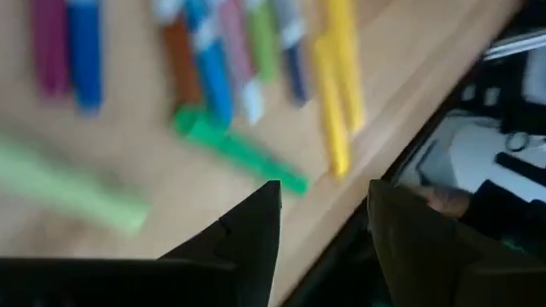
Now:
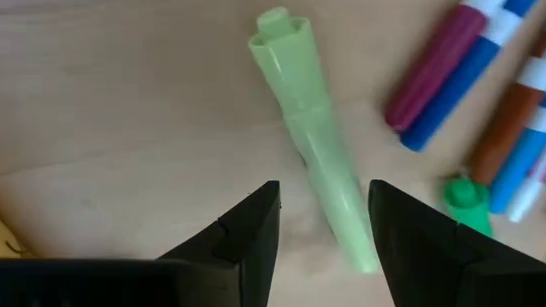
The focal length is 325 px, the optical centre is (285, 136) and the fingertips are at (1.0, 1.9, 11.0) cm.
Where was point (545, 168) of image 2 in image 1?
[246, 68]
